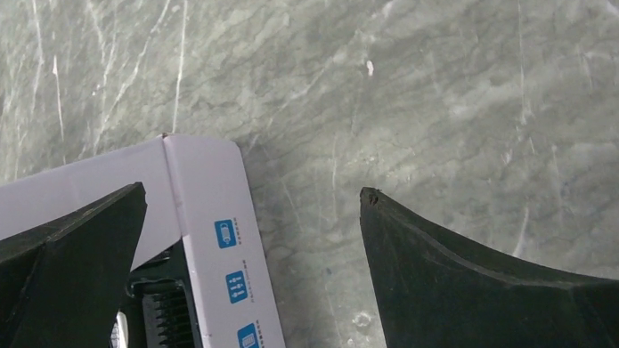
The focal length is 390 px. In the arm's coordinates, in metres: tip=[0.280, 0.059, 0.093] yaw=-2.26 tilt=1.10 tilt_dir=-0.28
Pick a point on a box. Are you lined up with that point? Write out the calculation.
Box: at (187, 168)
Where the gripper would land if it went straight down: (346, 189)
Gap right in the image: about -0.065 m
Gap up in the image: about 0.011 m
Image right, in the arm's axes = (cos(yaw), sin(yaw)) = (cos(-2.26), sin(-2.26)) = (-0.636, -0.772)
Image up, in the arm's axes = (-sin(yaw), cos(yaw)) = (0.772, -0.636)
Move = gap right * image right + gap up * image up = -0.065 * (-0.636, -0.772) + 0.011 * (0.772, -0.636) = (0.050, 0.043) m
Goal = tip + move = (0.280, 0.059) + (0.050, 0.043) = (0.330, 0.102) m
Distance to move = sqrt(0.050^2 + 0.043^2) = 0.066 m
Lined up (within 0.02 m)? 0.066 >= 0.02, so no
